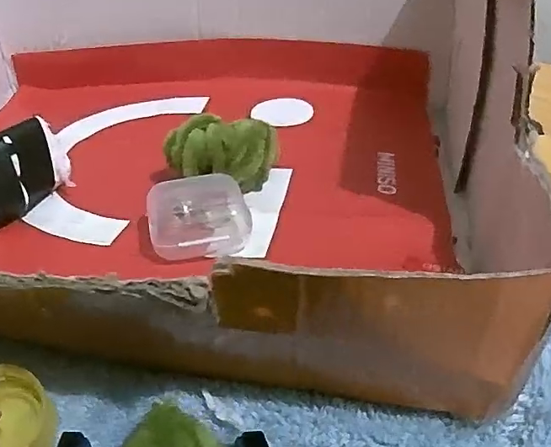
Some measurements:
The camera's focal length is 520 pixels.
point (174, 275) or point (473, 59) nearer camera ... point (174, 275)
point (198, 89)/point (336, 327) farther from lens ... point (198, 89)
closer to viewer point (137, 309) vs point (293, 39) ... point (137, 309)
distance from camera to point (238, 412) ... 13 cm
